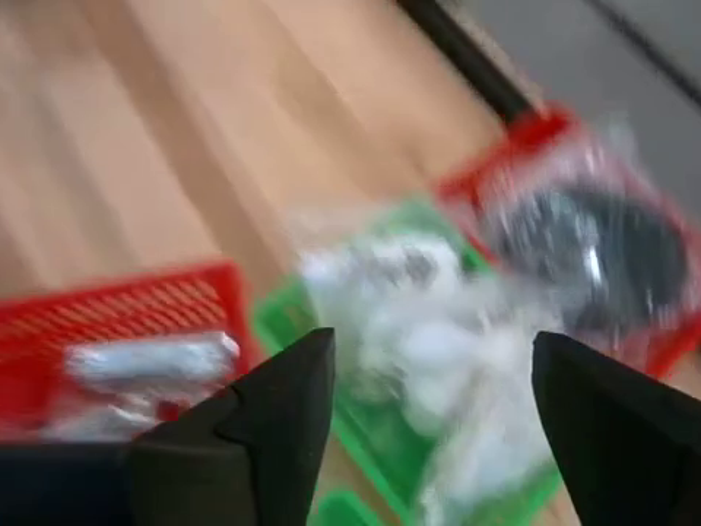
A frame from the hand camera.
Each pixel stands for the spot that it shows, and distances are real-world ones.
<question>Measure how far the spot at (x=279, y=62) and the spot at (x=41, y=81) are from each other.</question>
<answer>~15.9 cm.</answer>
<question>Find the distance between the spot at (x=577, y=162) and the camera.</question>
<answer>~26.0 cm.</answer>
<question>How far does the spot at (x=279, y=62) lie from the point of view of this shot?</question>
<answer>~35.1 cm.</answer>
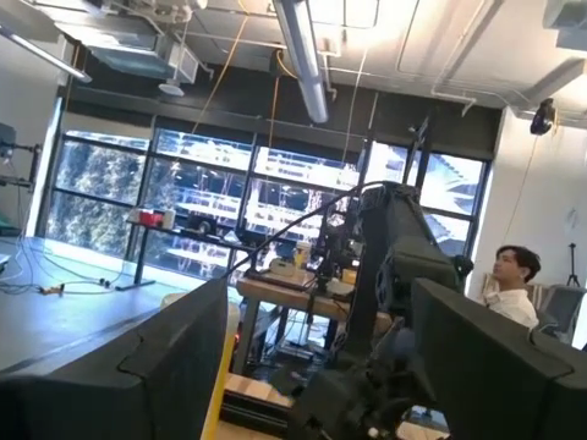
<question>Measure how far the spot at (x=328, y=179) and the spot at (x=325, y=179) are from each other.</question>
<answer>~2.8 cm.</answer>
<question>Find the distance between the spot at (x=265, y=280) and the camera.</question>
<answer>~208.9 cm.</answer>
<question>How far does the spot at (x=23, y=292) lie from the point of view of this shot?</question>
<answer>~356.1 cm.</answer>
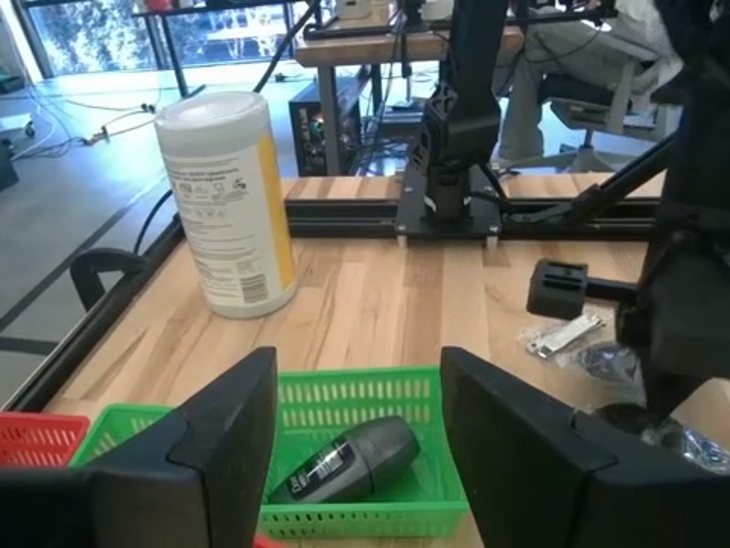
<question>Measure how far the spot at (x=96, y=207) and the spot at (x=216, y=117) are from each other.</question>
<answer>~278.9 cm.</answer>
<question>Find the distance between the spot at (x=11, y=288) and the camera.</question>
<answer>~214.9 cm.</answer>
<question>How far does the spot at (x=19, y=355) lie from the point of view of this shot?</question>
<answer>~176.8 cm.</answer>
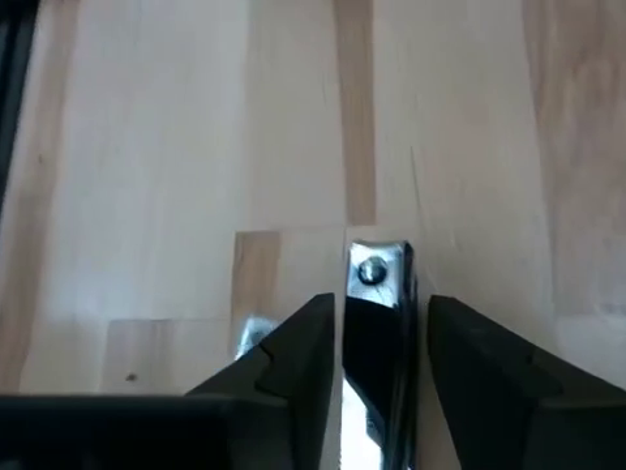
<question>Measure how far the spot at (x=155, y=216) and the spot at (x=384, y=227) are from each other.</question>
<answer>~6.5 cm.</answer>
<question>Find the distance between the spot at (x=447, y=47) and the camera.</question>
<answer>~10.4 cm.</answer>
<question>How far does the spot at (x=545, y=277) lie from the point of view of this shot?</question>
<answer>~8.8 cm.</answer>
